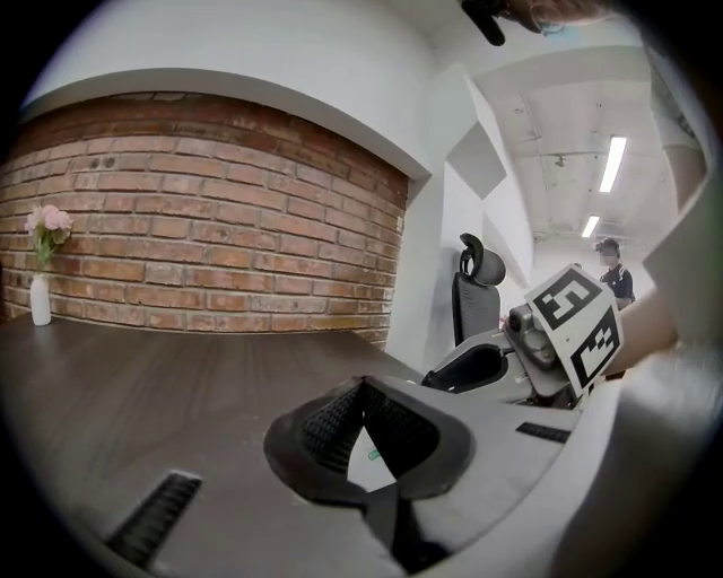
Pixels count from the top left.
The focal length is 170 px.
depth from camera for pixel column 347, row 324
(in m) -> 0.624 m.
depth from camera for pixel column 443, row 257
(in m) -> 0.588 m.
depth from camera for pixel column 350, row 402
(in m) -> 0.091 m.
